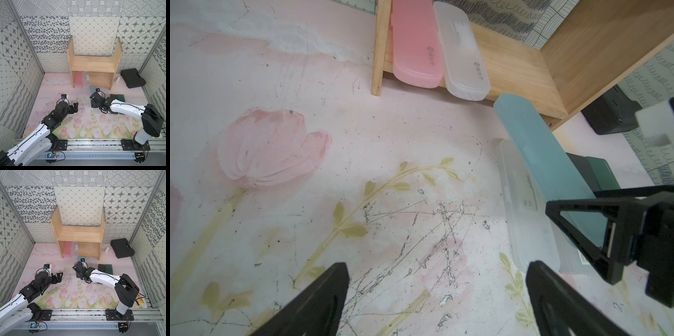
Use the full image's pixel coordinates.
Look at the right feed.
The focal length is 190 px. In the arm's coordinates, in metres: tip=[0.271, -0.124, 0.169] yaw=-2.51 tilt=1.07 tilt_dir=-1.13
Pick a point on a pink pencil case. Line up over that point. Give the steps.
Pink pencil case: pixel (415, 47)
Going straight down, the gripper lands at: (394, 284)
Error right in the picture ~ -0.017 m (measured in the arm's xy plane; from this camera angle, the point appears right of the landing spot)
Error up in the picture ~ 0.280 m
Picture right, in the arm's axes = (cos(yaw), sin(yaw)) = (cos(-2.51), sin(-2.51)) = (-0.807, -0.590)
Picture up, in the arm's axes = (-sin(yaw), cos(yaw)) = (0.590, -0.807)
Move = error right * picture right + error up * picture up = -0.017 * (-0.807, -0.590) + 0.280 * (0.590, -0.807) = (0.179, -0.216) m
New position = tip + move = (0.271, -0.124) + (0.179, -0.216) = (0.450, -0.340) m
Length of the move = sqrt(0.179**2 + (-0.216)**2) = 0.281 m
Lined up already (within 0.02 m)? 0.281 >= 0.02, so no
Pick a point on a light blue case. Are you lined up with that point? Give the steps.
Light blue case: pixel (543, 164)
Going straight down, the gripper lands at: (394, 284)
Error right in the picture ~ 0.152 m
Error up in the picture ~ 0.117 m
Picture right, in the arm's axes = (cos(yaw), sin(yaw)) = (cos(-2.51), sin(-2.51)) = (-0.807, -0.590)
Picture up, in the arm's axes = (-sin(yaw), cos(yaw)) = (0.590, -0.807)
Move = error right * picture right + error up * picture up = 0.152 * (-0.807, -0.590) + 0.117 * (0.590, -0.807) = (-0.054, -0.184) m
New position = tip + move = (0.271, -0.124) + (-0.054, -0.184) = (0.217, -0.308) m
Length of the move = sqrt((-0.054)**2 + (-0.184)**2) = 0.192 m
Lined up (within 0.02 m)? 0.192 >= 0.02, so no
